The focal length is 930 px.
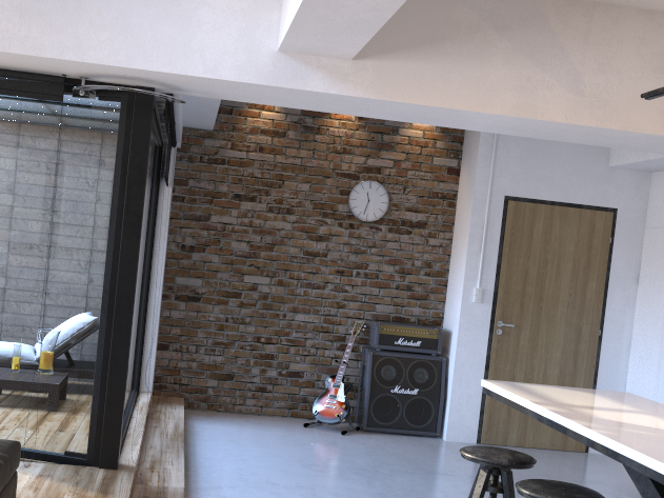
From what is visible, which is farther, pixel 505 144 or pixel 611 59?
pixel 505 144

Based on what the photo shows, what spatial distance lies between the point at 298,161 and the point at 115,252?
3.44 metres

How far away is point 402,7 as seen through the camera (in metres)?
4.64

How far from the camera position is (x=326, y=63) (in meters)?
4.58

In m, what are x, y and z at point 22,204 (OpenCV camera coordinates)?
(-1.69, -0.24, 5.06)

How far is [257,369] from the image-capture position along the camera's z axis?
8140mm

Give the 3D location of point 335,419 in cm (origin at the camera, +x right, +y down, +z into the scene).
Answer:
(3, 143, 776)

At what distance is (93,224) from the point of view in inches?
197

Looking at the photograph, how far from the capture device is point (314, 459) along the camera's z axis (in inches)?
261

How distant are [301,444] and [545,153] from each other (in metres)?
3.23

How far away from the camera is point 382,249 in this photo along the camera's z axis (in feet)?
27.3

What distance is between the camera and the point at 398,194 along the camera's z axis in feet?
27.3

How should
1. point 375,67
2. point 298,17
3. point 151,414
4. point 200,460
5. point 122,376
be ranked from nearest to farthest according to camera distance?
point 298,17, point 375,67, point 122,376, point 200,460, point 151,414

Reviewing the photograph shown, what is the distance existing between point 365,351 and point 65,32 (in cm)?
445

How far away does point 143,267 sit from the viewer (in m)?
6.79

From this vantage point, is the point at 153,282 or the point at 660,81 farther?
the point at 153,282

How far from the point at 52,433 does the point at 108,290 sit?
86cm

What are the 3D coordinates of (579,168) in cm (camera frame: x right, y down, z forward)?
(210, -68, 809)

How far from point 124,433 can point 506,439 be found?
3572 millimetres

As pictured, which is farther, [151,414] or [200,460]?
[151,414]

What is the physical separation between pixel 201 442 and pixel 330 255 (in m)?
2.21

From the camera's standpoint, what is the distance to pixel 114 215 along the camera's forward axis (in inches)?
196

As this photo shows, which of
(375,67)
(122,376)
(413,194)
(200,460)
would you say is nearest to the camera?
(375,67)
